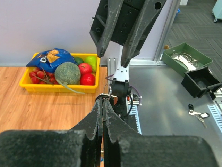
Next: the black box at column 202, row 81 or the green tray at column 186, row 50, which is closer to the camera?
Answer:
the black box
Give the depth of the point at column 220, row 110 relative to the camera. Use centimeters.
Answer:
around 70.9 centimeters
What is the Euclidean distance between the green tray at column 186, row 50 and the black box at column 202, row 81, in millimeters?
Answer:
around 244 millimeters
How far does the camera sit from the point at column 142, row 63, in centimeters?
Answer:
around 90.2 centimeters
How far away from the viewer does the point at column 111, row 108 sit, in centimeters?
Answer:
around 12.1 centimeters
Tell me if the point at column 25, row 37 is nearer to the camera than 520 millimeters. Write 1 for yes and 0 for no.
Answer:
0
